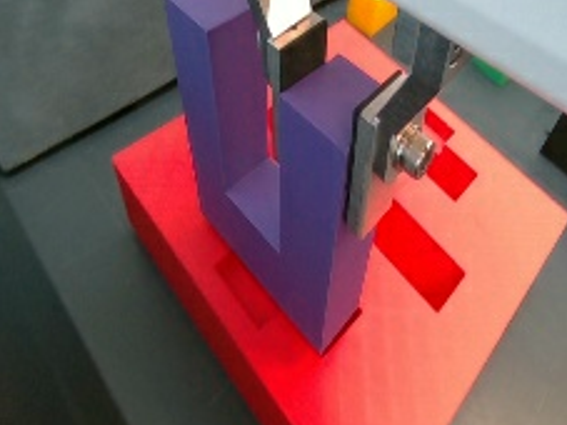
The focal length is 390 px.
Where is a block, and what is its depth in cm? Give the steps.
Location: (368, 11)
Opposite edges: (350, 0), (388, 24)
Size in the image = √((388 − 350)² + (24 − 0)²) = 45 px
Real size ≈ 5.3 cm
Depth = focal length × real size ÷ size in the image = 390 × 5.3 ÷ 45 = 45.9 cm
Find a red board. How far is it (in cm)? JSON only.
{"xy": [358, 423], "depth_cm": 19.5}
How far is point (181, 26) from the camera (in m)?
0.161
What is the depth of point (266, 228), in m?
0.190
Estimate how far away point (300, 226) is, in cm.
15.7
